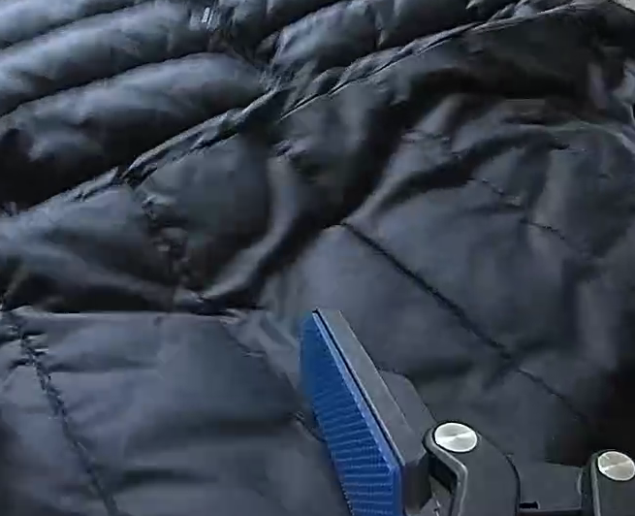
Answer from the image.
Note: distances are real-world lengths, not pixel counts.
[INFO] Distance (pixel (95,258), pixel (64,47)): 105 millimeters
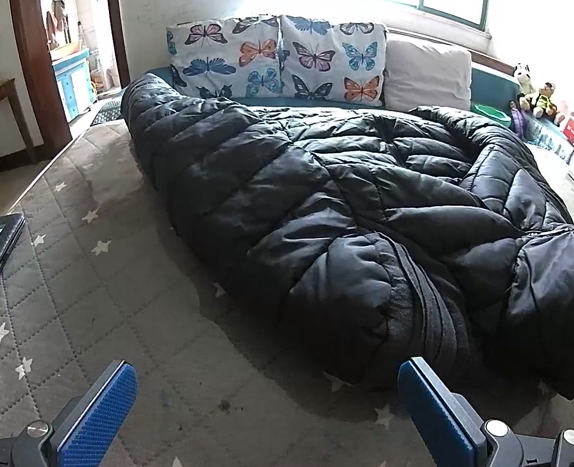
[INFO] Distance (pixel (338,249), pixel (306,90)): 1522 millimeters
